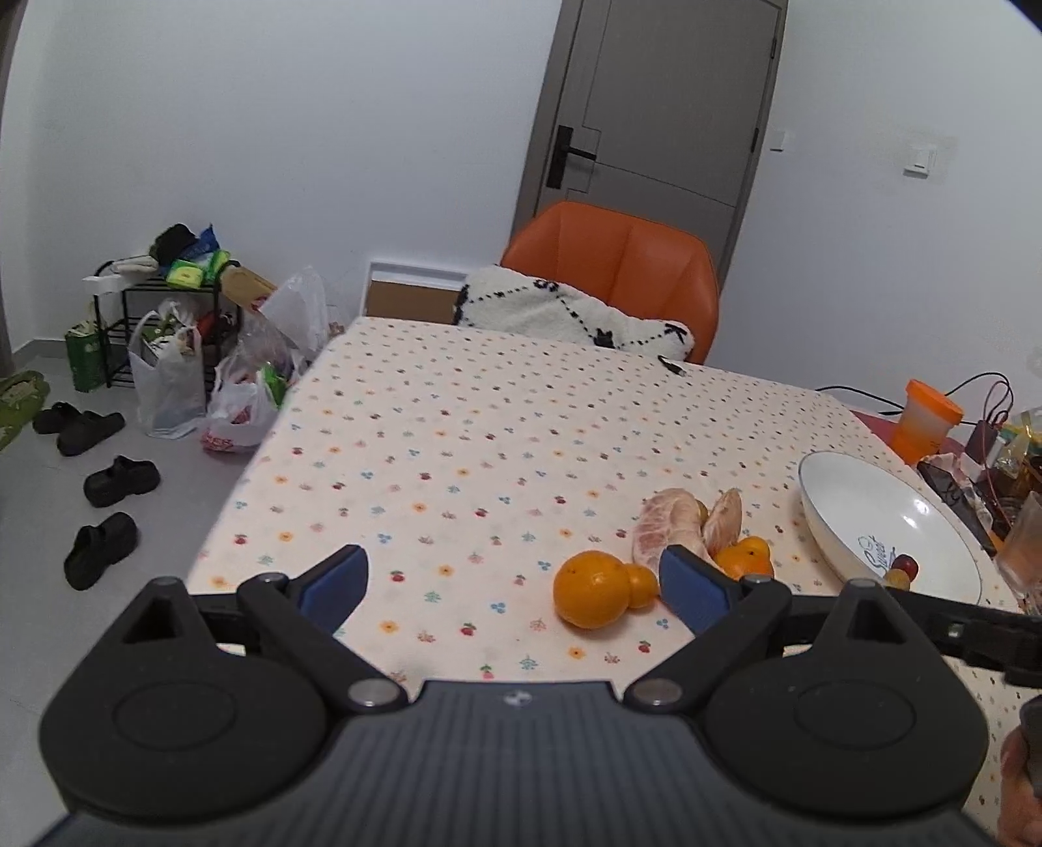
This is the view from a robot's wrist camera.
Input: Could you estimate how far the orange-lidded cup is from the camera?
Output: 47.6 centimeters
Input: I need the width of the large orange near [591, 584].
Output: 3.6 centimeters
Input: So how far is the white plate near [863, 516] from the orange-lidded cup near [928, 419]?
Output: 28.8 centimeters
